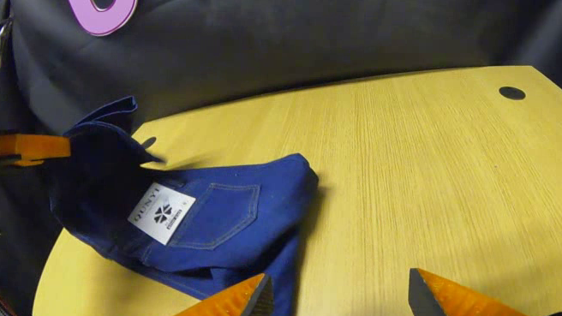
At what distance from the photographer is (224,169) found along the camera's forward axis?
1.399 feet

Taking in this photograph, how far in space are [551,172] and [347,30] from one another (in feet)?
1.529

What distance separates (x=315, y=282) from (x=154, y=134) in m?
0.648

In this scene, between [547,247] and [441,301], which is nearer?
[441,301]

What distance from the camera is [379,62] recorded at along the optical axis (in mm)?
533

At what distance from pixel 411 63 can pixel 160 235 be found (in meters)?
0.597

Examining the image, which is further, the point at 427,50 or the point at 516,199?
the point at 427,50

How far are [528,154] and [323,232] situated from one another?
0.305m

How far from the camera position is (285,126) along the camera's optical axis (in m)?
0.517

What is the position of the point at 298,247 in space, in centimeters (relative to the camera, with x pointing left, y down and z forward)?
(-1.7, 11.7, 30.1)

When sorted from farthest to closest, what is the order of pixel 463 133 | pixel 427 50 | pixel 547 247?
pixel 427 50
pixel 463 133
pixel 547 247

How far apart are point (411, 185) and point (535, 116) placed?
0.280 m

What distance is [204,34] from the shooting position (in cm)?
53.9

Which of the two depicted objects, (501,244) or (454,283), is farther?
(501,244)

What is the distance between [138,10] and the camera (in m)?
0.487

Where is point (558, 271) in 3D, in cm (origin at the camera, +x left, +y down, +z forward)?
(-26.1, 13.1, 13.9)

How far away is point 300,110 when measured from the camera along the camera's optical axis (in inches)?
21.55

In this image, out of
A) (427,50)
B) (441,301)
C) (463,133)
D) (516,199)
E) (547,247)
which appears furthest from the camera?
(427,50)

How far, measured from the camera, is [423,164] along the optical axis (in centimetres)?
32.5

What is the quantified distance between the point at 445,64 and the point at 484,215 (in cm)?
43.0

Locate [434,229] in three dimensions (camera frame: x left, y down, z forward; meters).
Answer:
(-0.161, 0.088, 0.250)

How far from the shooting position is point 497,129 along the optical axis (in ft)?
1.038

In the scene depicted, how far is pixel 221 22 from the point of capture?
51.2 cm
